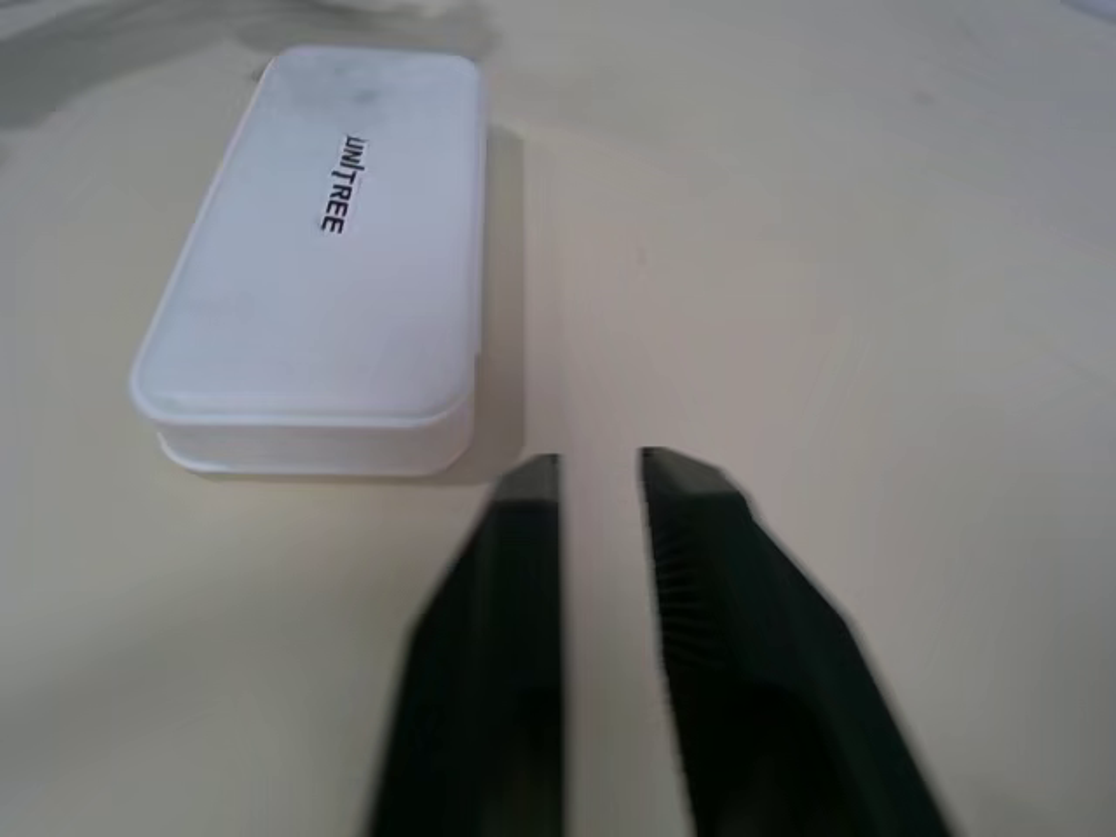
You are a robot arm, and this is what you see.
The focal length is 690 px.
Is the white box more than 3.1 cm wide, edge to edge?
Yep.
